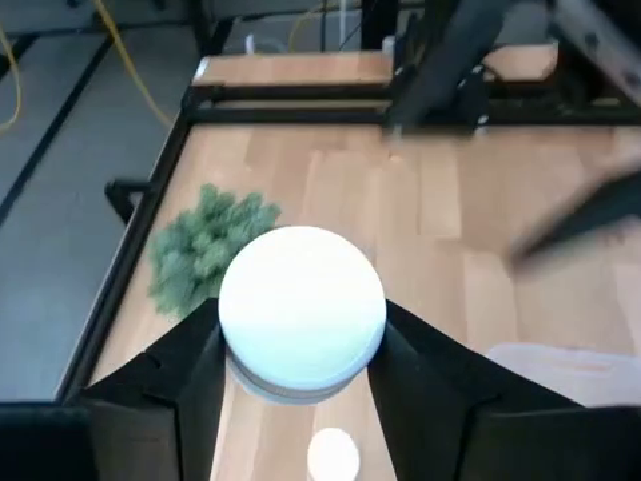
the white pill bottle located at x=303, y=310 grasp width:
35 mm
